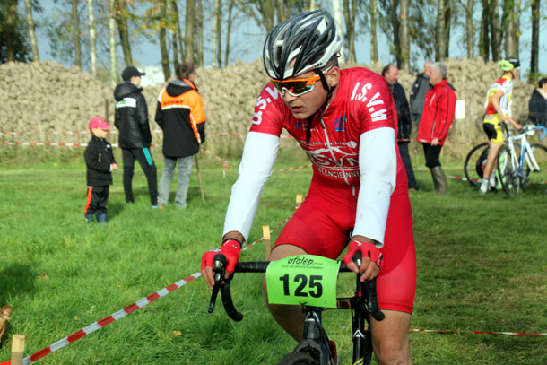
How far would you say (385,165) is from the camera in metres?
2.78

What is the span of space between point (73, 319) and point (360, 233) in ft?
11.3

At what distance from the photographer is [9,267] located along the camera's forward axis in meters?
6.82

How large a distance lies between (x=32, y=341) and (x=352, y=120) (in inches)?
124

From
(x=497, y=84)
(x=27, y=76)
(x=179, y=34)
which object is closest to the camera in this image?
(x=497, y=84)

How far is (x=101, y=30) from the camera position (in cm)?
4308

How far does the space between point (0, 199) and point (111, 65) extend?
76.2ft

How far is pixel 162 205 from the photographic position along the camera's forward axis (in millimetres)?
11260

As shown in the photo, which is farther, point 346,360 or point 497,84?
point 497,84

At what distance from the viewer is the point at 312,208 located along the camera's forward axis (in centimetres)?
334

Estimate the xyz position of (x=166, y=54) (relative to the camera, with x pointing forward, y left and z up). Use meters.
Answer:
(39.10, 6.59, 7.88)

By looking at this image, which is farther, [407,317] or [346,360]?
[346,360]

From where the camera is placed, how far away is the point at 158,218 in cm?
991

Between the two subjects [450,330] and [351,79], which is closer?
[351,79]

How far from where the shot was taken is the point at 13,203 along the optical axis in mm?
12252

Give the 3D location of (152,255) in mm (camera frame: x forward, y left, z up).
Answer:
(7481, 1427, -860)

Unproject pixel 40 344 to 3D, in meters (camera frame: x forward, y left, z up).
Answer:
(4.68, 1.73, -1.20)

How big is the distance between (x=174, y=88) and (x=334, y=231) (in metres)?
8.43

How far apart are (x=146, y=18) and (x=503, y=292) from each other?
32.4m

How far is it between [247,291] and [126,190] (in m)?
6.16

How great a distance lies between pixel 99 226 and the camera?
9169mm

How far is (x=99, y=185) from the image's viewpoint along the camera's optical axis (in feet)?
30.9

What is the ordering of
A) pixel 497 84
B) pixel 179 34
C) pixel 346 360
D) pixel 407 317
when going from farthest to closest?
pixel 179 34 → pixel 497 84 → pixel 346 360 → pixel 407 317
